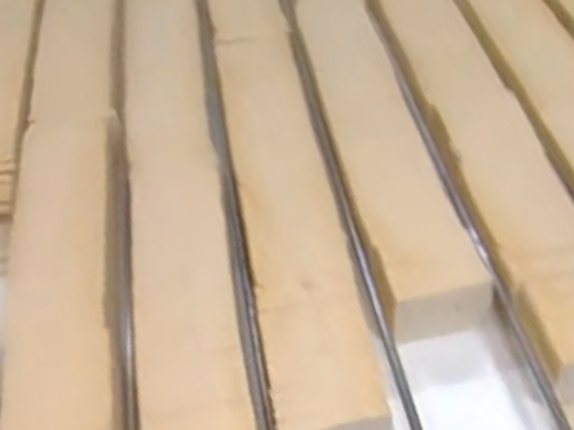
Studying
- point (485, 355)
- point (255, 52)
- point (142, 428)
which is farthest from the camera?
point (255, 52)

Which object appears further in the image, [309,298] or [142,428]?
[309,298]

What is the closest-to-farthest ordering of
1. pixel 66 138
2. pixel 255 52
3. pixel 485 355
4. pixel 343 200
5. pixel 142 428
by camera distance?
pixel 142 428
pixel 485 355
pixel 343 200
pixel 66 138
pixel 255 52

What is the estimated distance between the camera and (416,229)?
681 mm

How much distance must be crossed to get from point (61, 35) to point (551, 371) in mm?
594

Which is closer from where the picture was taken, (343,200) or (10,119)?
(343,200)

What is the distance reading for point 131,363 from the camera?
605 mm

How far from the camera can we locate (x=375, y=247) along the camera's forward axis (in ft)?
2.174

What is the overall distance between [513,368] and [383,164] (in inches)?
8.22

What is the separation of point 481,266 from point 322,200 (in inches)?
5.70

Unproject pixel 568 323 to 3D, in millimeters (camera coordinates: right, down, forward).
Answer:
(199, 77, 596)

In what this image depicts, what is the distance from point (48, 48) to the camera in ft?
2.861

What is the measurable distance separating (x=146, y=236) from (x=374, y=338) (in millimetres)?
200

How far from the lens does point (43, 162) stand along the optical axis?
77.4 cm

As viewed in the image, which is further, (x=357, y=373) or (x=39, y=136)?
(x=39, y=136)

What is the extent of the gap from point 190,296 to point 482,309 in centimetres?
22.0

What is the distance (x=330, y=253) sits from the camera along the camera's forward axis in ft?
2.176

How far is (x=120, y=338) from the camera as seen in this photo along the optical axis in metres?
0.618

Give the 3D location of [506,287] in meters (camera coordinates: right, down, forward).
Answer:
(0.163, 0.054, 0.629)

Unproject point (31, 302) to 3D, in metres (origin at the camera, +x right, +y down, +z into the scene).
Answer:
(-0.204, 0.070, 0.693)

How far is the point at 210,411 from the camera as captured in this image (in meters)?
0.566

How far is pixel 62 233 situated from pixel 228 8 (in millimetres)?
317

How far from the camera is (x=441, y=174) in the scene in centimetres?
72.1
